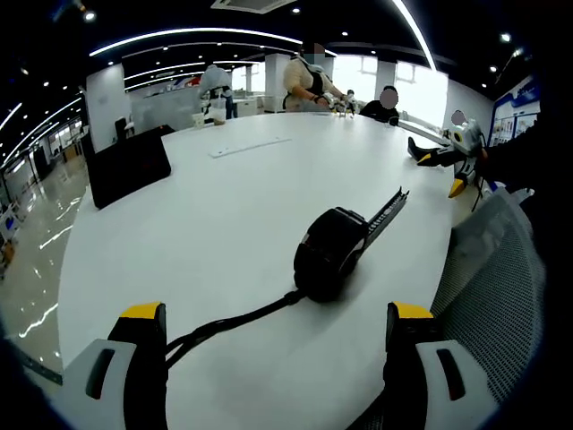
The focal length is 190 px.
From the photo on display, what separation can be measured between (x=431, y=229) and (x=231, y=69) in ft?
24.455

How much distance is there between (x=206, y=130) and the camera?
83.0cm

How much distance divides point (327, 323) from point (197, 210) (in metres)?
0.272

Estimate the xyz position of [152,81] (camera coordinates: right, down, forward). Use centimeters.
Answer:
(-409.8, -431.7, 371.8)

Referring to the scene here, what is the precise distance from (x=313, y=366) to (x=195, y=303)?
0.460 feet

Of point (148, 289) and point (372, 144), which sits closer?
point (148, 289)

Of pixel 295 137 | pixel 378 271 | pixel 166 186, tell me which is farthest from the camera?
pixel 295 137

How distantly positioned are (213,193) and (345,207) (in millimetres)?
254

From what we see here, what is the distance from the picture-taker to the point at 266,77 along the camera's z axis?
511.5cm

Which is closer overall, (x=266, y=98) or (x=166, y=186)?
(x=166, y=186)

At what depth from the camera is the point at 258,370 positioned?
129 millimetres

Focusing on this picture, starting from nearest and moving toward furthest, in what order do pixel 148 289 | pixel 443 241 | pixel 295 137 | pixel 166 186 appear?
pixel 148 289
pixel 443 241
pixel 166 186
pixel 295 137

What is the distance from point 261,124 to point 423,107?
14.271 ft

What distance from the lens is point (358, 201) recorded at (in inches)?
13.93

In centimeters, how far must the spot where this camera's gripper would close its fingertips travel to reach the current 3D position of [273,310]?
7.4

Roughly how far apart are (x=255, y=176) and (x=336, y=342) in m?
0.362

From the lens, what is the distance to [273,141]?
0.635m

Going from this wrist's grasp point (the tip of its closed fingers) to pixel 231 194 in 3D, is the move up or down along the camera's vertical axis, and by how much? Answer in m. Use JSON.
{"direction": "up", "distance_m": 0.103}

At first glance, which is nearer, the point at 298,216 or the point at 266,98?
the point at 298,216

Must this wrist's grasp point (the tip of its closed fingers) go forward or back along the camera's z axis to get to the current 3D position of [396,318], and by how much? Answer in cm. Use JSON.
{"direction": "back", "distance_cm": 3.5}

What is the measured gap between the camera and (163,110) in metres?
0.849

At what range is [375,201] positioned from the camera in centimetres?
35.8

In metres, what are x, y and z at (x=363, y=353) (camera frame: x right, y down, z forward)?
(0.083, 0.138, 0.143)

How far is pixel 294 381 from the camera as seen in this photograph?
0.403 ft

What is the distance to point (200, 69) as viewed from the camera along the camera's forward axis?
421.4cm

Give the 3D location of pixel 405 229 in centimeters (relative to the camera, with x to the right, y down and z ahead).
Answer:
(22.2, 2.2, 29.2)

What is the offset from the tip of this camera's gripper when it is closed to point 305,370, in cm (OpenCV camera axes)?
(1.8, 8.1, 1.6)
